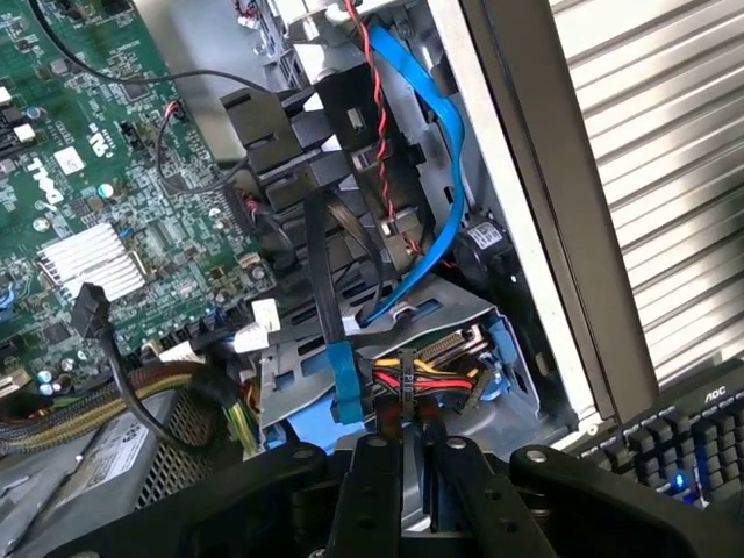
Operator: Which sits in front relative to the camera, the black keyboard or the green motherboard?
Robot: The green motherboard
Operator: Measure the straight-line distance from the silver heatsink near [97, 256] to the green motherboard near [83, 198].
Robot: Approx. 0.036 m
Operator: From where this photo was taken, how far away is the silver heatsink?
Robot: Approx. 0.272 m
